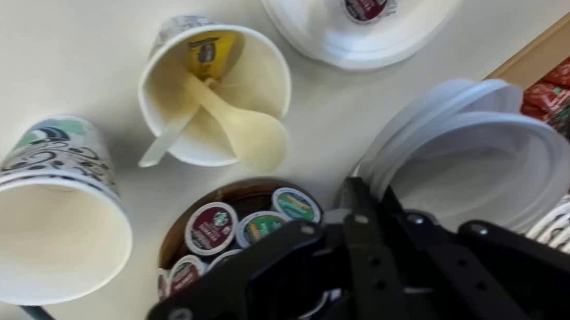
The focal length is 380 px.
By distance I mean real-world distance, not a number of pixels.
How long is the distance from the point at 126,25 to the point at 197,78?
0.074 meters

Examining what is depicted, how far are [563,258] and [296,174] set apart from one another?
0.319 meters

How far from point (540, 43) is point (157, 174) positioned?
0.455m

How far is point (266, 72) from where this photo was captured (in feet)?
0.809

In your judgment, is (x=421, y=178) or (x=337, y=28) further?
(x=337, y=28)

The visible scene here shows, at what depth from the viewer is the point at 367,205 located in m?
0.140

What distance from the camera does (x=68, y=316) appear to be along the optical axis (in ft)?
1.304

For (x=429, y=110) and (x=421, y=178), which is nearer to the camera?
(x=429, y=110)

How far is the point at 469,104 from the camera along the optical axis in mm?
149

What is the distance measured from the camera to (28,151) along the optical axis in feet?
0.781

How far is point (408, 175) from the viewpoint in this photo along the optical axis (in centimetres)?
17.6

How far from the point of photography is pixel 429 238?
115mm

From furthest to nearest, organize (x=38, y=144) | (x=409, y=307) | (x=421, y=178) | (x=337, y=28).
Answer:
(x=337, y=28) → (x=38, y=144) → (x=421, y=178) → (x=409, y=307)

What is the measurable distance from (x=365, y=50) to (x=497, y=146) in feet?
0.704

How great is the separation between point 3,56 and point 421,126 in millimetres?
284

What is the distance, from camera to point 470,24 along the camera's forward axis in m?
0.406

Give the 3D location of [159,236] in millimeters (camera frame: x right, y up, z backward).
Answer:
(-126, -77, -390)

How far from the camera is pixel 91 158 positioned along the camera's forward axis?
0.253m

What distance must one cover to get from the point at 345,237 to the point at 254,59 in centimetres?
16.9

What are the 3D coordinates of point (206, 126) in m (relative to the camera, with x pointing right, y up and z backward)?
(-0.053, 0.023, -0.260)

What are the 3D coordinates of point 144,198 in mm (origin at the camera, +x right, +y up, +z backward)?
(-132, -36, -364)

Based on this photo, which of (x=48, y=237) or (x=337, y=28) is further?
(x=337, y=28)

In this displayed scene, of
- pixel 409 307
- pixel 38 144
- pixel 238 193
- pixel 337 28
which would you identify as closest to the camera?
pixel 409 307
